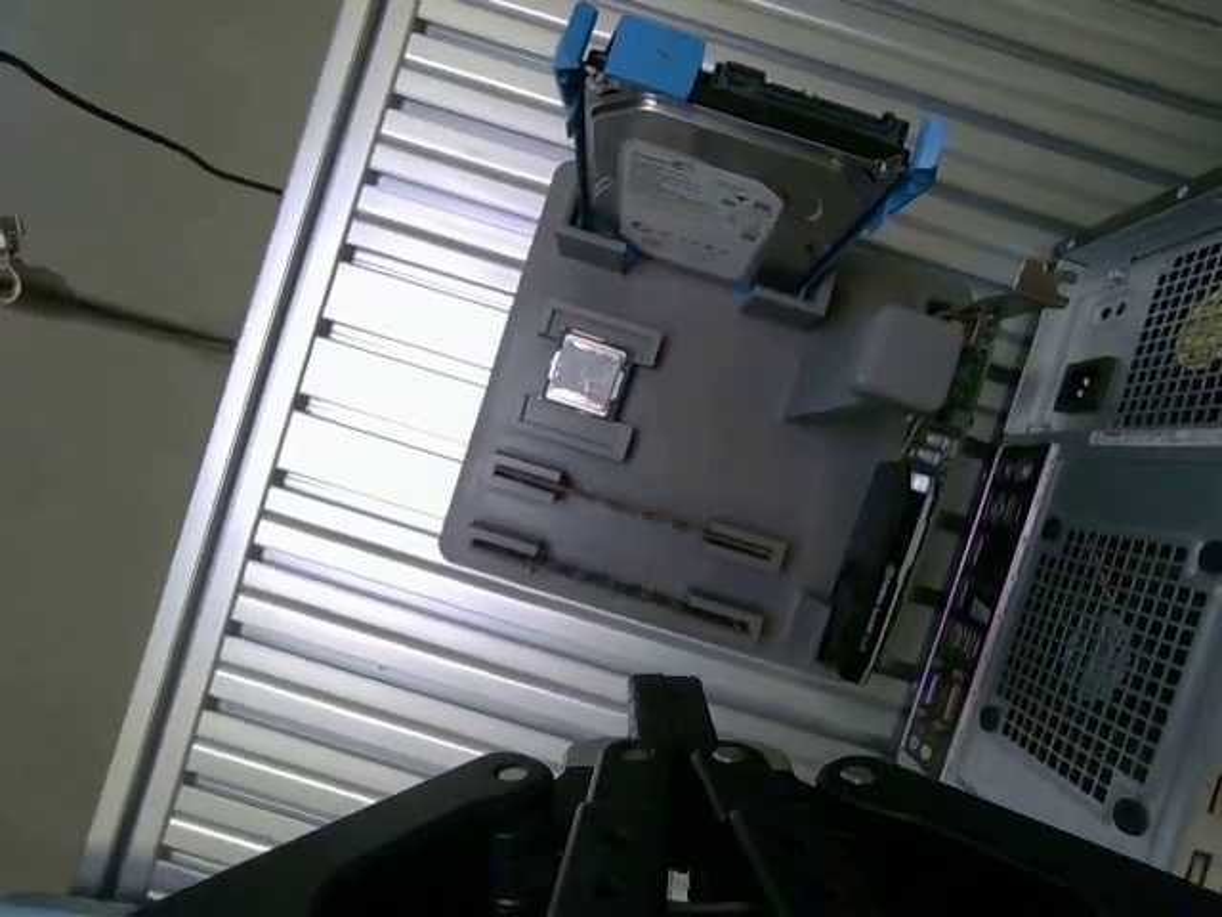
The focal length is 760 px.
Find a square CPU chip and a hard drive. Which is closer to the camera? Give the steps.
Square CPU chip: pixel (587, 375), depth: about 35.8 cm
Hard drive: pixel (736, 182), depth: about 25.5 cm
Compare the depths: 25.5 < 35.8
Closer: hard drive
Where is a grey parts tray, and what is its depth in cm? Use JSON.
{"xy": [764, 449], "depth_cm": 37.0}
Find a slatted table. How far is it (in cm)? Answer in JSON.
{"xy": [365, 402], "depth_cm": 37.7}
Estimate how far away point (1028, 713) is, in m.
0.28
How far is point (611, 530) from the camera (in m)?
0.37
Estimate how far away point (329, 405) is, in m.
0.38
